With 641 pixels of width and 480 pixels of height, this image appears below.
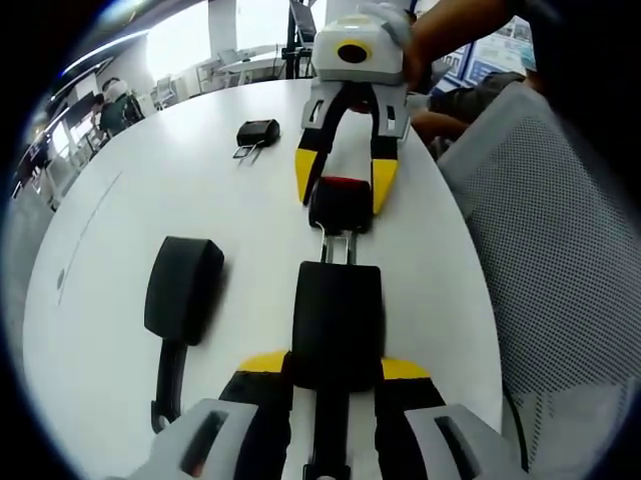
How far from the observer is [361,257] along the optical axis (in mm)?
159

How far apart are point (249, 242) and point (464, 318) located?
180mm

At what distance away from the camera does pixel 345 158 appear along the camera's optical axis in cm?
22.6

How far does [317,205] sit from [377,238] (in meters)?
0.05

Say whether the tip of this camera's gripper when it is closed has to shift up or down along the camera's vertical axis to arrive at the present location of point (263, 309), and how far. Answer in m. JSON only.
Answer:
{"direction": "up", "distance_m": 0.022}

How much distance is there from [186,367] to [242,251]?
0.329 feet

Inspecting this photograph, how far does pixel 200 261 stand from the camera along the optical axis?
0.393 ft

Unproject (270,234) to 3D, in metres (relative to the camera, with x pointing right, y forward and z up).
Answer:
(-0.048, 0.167, 0.017)

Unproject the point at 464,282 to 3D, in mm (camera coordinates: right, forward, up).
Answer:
(112, 151, -22)

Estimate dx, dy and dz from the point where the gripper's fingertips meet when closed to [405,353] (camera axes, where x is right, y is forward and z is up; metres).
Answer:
(0.046, 0.008, -0.006)

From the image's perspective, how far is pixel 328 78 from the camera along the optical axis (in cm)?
14.9

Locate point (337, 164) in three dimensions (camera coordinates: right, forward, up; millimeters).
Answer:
(8, 219, 101)

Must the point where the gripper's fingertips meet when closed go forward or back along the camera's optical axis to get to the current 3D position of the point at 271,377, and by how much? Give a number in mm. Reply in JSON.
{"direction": "back", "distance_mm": 37}

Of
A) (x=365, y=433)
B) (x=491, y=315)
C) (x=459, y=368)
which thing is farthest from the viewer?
(x=491, y=315)

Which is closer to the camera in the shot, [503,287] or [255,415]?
[255,415]

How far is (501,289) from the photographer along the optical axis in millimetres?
171

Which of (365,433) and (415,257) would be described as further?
(415,257)

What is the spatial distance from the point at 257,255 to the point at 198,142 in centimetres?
25.8

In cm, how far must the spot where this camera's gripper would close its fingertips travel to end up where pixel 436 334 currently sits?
7.3

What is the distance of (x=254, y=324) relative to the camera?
129 mm

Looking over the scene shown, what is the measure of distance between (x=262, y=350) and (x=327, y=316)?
5.2 cm

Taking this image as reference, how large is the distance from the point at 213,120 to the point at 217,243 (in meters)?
0.32

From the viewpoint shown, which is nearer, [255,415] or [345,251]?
[255,415]

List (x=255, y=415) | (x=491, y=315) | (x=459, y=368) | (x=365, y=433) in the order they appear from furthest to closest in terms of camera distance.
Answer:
(x=491, y=315), (x=459, y=368), (x=365, y=433), (x=255, y=415)

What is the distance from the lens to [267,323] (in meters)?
0.13

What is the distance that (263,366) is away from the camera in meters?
0.09

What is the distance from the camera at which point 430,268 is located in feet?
0.52
